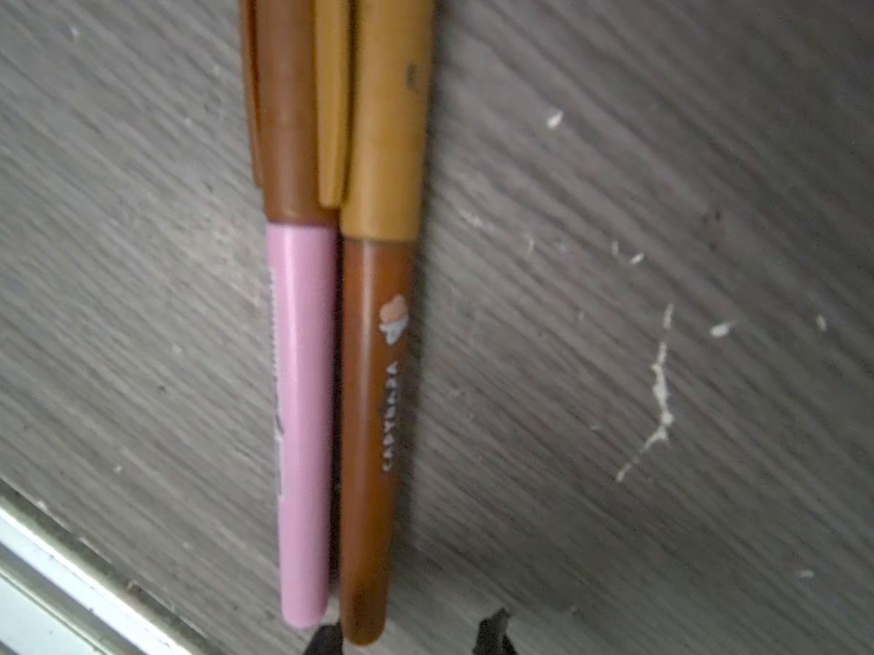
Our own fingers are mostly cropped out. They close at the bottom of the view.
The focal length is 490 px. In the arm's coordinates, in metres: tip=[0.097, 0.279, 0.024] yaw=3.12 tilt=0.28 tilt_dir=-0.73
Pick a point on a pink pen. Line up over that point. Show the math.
Pink pen: at (266, 62)
Going straight down, the gripper lands at: (424, 593)
Error right in the picture ≈ -0.021 m
Error up in the picture ≈ 0.097 m
Picture right, in the arm's axes = (cos(yaw), sin(yaw)) = (cos(3.12), sin(3.12)) = (-1.000, 0.022)
Picture up, in the arm's axes = (-sin(yaw), cos(yaw)) = (-0.022, -1.000)
Move = error right * picture right + error up * picture up = -0.021 * (-1.000, 0.022) + 0.097 * (-0.022, -1.000) = (0.019, -0.097) m
Target = tip + move = (0.097, 0.279) + (0.019, -0.097) = (0.116, 0.182) m
Length of the move = sqrt(0.019^2 + (-0.097)^2) = 0.099 m
Lined up to begin with (within 0.02 m)? 0.099 >= 0.02, so no
